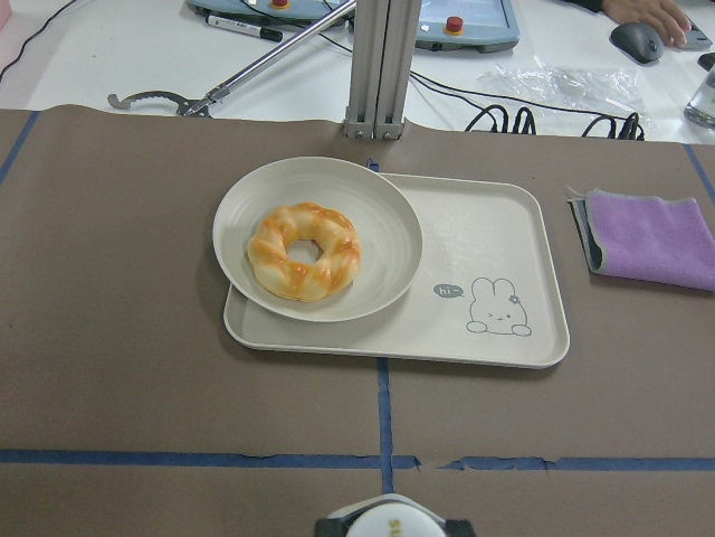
pixel (x=266, y=370) depth from viewpoint (inches):
17.2
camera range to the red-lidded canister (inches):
Can't see any red-lidded canister.
pixel (x=590, y=188) depth (inches):
23.6
purple cloth pixel:
(x=652, y=237)
